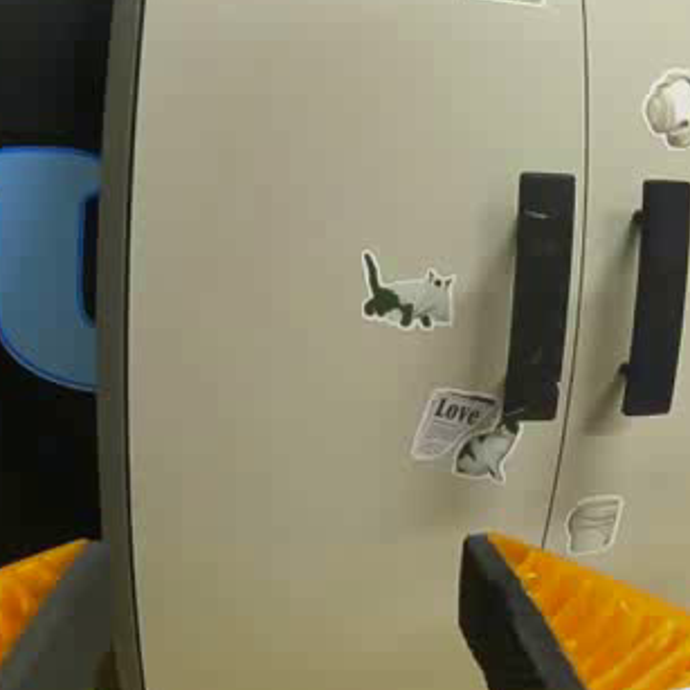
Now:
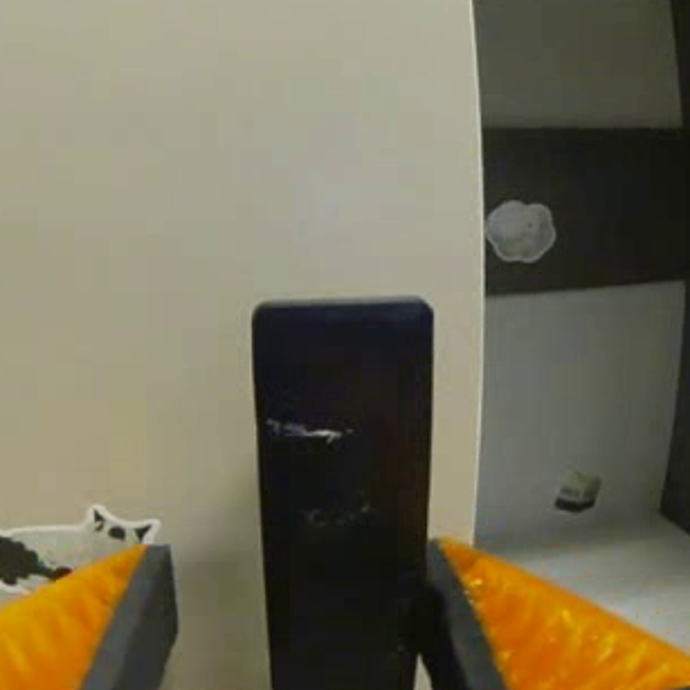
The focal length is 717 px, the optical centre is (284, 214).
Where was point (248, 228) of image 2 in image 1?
[500, 154]
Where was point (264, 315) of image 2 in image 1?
[523, 175]
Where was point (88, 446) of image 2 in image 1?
[431, 238]
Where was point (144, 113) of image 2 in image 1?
[465, 108]
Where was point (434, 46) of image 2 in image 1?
[568, 92]
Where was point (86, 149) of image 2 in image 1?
[442, 119]
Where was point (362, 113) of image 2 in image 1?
[542, 115]
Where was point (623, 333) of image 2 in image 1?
hidden
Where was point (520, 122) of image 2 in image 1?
hidden
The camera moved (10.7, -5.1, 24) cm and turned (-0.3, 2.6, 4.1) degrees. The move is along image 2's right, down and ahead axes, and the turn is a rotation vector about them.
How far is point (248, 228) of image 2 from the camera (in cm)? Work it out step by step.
Same point in image 1: (500, 154)
Lens distortion: too large to triangulate
Depth by eye ≈ 14.8 cm
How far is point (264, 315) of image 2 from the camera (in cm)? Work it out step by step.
Same point in image 1: (523, 175)
Lens distortion: too large to triangulate
Depth by eye ≈ 11.3 cm
